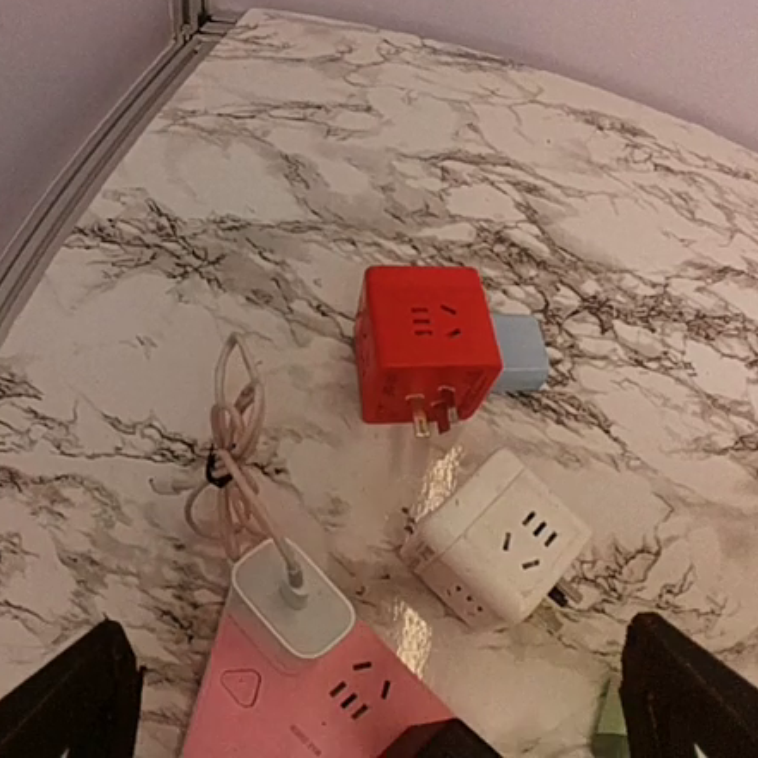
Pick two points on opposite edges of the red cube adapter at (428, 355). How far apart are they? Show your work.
Real size ≈ 8.7 cm
Edges: (428, 267), (428, 434)
Size in the image = 434 - 267 = 167 px
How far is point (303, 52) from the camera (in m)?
0.490
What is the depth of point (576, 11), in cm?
48.7
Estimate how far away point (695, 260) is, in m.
0.414
